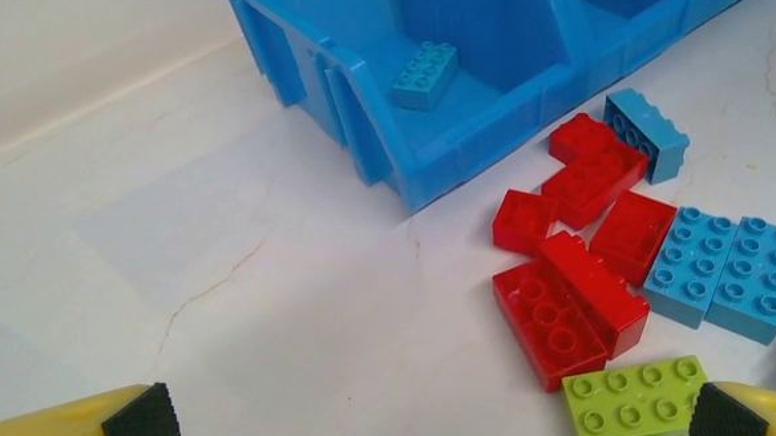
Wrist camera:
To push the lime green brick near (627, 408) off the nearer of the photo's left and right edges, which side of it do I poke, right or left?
Left.

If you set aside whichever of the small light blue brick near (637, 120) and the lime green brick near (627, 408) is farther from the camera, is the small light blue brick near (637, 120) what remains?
No.

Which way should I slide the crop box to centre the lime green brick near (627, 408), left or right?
Right.

